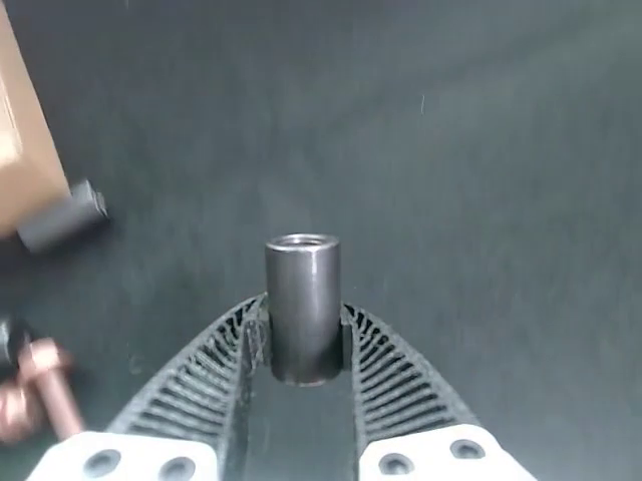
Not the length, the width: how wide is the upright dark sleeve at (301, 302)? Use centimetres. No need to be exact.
2 centimetres
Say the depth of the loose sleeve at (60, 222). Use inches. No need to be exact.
9 inches
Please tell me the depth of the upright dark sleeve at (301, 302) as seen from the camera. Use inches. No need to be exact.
5 inches
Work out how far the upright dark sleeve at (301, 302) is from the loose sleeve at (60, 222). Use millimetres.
164 millimetres
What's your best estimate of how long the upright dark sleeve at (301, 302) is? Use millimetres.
40 millimetres
